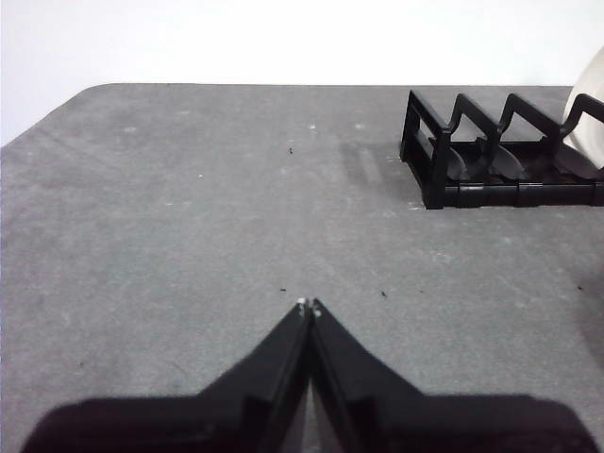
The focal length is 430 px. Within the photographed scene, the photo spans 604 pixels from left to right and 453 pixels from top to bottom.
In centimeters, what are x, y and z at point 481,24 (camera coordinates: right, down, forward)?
(28.8, -33.8, 71.8)

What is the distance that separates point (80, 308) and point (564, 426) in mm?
319

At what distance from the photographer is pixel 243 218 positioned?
1.326 ft

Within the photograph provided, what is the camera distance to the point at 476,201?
1.393 feet

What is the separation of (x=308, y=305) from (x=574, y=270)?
1.010 feet

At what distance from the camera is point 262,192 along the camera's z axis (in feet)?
1.463

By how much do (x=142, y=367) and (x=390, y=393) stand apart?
228mm

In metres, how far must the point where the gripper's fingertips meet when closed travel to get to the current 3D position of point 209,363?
0.160

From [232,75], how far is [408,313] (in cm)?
59.0

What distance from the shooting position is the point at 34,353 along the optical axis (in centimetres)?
27.3

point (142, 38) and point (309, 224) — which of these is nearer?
point (309, 224)

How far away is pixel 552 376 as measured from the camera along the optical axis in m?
0.263

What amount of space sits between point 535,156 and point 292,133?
0.297 metres

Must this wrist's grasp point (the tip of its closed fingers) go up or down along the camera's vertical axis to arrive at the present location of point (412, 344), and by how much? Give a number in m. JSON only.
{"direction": "down", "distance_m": 0.051}

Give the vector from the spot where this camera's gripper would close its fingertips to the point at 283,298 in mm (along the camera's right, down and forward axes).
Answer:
(-19, 26, 184)

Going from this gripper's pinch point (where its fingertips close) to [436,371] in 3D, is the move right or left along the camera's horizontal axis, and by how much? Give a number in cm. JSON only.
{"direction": "right", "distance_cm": 7.9}

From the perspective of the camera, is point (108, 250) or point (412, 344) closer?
point (412, 344)

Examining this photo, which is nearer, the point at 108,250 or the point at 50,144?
the point at 108,250

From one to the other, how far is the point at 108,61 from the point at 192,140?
30.7 centimetres

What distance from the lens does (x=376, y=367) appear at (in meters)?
0.089

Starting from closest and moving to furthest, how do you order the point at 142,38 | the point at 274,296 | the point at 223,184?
the point at 274,296 < the point at 223,184 < the point at 142,38

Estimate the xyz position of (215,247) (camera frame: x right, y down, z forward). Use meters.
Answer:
(-0.080, 0.018, 0.366)

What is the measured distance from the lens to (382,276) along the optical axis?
0.342 m

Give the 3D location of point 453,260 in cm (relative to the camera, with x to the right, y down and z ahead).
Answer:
(12.0, 2.8, 35.7)

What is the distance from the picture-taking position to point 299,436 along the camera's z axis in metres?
0.112

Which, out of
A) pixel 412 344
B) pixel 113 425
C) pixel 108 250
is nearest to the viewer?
pixel 113 425

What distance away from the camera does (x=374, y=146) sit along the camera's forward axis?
0.549 metres
